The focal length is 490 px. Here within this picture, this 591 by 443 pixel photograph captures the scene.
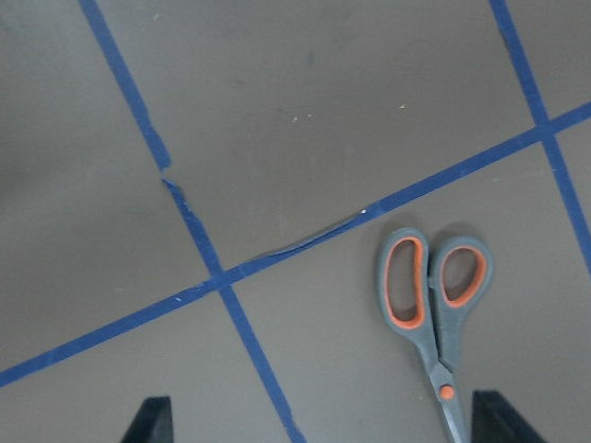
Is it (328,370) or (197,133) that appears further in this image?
(328,370)

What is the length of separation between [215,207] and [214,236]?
2.0 cm

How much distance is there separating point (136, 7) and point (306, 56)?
4.37 inches

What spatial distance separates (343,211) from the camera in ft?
1.088

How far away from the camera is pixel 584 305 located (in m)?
0.351

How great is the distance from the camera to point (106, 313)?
1.080 ft

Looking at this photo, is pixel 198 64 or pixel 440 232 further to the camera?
pixel 440 232

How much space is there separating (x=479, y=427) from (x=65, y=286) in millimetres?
278

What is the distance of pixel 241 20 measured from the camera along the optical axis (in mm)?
313

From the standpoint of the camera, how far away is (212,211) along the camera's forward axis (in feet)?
1.069

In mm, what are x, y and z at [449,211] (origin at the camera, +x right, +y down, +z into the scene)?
(104, -7, 336)

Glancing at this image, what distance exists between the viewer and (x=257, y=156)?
1.061 feet

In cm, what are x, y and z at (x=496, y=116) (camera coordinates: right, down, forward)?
(13.3, -7.0, 33.0)

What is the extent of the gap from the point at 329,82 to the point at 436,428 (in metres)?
0.255

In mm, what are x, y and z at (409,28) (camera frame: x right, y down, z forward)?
(73, -125, 320)

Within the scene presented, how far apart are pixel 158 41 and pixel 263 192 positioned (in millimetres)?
116

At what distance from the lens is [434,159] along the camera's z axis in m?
0.331

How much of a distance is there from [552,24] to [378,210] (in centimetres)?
16.5

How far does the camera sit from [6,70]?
0.307 m

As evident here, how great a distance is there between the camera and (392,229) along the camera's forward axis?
0.336 m
